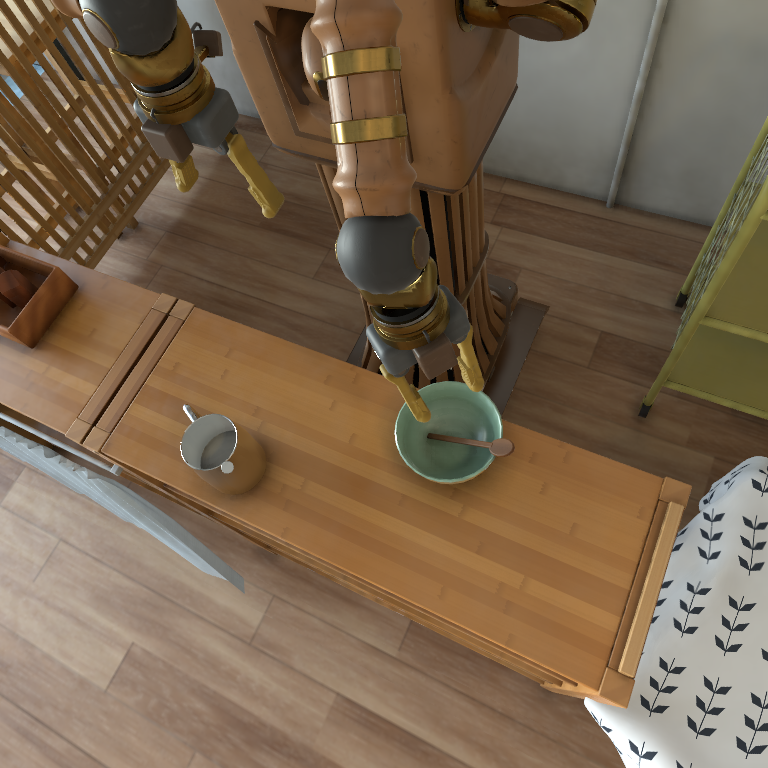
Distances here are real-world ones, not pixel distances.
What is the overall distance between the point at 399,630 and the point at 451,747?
0.278 m

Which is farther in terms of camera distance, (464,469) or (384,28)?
(464,469)

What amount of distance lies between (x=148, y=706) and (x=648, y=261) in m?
1.867

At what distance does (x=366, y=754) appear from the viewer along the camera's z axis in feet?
4.742

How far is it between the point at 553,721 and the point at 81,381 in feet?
4.080

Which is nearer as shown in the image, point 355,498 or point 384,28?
point 384,28

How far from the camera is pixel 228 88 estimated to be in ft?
7.703

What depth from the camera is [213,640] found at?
1608 mm

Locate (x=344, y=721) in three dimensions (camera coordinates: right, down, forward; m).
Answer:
(-0.095, 0.808, 1.482)

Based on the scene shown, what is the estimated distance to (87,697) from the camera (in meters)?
1.595

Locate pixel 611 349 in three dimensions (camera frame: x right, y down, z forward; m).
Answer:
(0.656, -0.100, 1.785)

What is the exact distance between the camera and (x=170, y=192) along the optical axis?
232.5 cm

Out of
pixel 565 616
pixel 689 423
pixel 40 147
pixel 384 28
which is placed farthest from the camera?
pixel 40 147

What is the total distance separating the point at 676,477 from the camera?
160.6cm

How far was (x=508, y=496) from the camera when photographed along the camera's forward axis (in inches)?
31.14

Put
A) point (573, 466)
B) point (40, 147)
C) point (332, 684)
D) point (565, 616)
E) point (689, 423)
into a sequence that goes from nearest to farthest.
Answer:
point (565, 616) < point (573, 466) < point (332, 684) < point (689, 423) < point (40, 147)

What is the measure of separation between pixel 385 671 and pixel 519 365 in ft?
2.782

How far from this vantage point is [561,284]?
6.240ft

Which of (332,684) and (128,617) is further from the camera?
(128,617)

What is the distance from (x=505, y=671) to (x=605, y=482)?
0.893 m

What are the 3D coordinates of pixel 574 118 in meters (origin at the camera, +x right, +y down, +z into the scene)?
(0.549, -0.766, 1.785)

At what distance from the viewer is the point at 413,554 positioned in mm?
778

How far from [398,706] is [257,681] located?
1.179 ft
